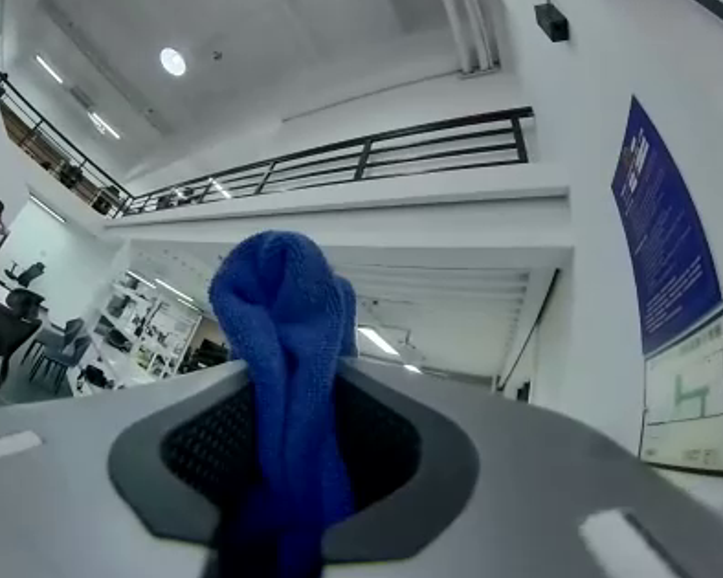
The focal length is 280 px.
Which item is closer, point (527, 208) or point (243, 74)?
point (527, 208)

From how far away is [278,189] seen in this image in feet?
8.92

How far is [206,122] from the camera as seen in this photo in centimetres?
446.4

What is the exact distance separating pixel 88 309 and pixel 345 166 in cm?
419.1

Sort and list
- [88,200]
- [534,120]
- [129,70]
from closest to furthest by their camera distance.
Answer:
[534,120], [129,70], [88,200]

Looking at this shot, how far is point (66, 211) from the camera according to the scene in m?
3.42

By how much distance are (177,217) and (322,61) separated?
10.374 feet

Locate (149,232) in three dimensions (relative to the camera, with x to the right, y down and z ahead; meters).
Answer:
(-3.071, -0.706, 3.256)

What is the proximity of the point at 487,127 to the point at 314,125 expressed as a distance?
2.22 meters

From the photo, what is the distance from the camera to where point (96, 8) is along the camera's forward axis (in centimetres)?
188.8

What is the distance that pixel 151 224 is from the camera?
332.2 cm

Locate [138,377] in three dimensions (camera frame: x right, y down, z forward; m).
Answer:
(-2.555, 1.201, 2.695)

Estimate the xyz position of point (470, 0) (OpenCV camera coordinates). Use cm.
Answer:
(119.6, -255.8, 170.3)

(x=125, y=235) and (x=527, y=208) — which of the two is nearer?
(x=527, y=208)

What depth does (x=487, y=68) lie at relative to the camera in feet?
7.74

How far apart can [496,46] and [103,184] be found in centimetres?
796.8

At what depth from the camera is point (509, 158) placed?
1.79 meters

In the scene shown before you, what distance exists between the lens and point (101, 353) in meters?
2.58

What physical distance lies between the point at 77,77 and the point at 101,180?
9.439 feet

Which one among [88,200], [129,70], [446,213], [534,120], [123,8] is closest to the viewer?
[446,213]

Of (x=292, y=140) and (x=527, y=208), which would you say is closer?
(x=527, y=208)

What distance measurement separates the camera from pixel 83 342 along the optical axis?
8.115 ft

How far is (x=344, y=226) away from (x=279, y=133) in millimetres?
2650
